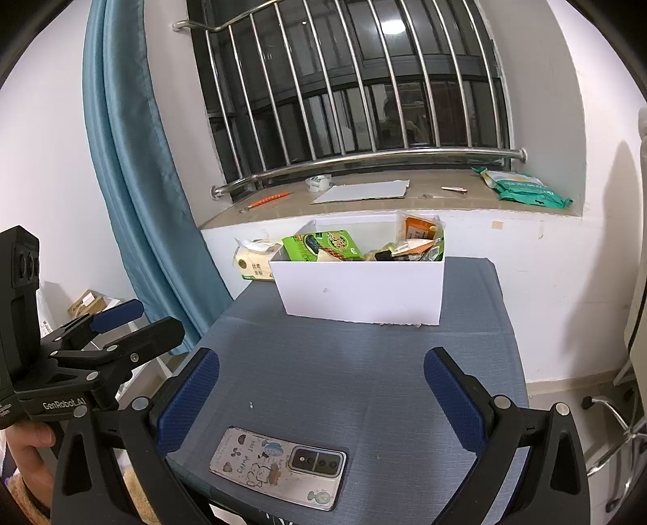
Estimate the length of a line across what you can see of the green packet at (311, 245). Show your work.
Physical size ≈ 14.5 cm
Endpoints: (284, 246), (356, 245)
Apparent size = √((356 − 284)² + (246 − 245)²) = 72 px
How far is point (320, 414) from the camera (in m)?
0.283
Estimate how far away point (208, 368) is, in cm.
9.3
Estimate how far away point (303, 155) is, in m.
0.976
